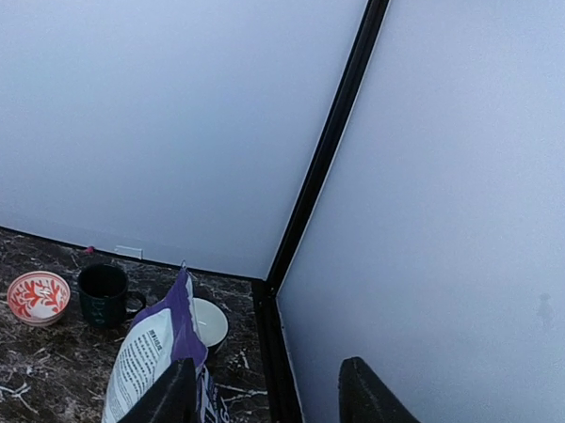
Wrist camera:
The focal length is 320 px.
the point at [112, 25] farther than the point at [379, 304] by ... 6.1 centimetres.
depth at the point at [153, 52] ... 50.5 centimetres.
dist the point at [112, 25] to the point at [479, 413] ... 75.1 centimetres.
the point at [478, 268] / the point at [153, 52] distance ... 59.2 centimetres.
the point at [294, 298] vs the point at [478, 268] farther ... The point at [294, 298].
sensor-to-point at [479, 413] distance ... 21.2 centimetres.
the point at [495, 259] z-depth ... 24.7 centimetres.
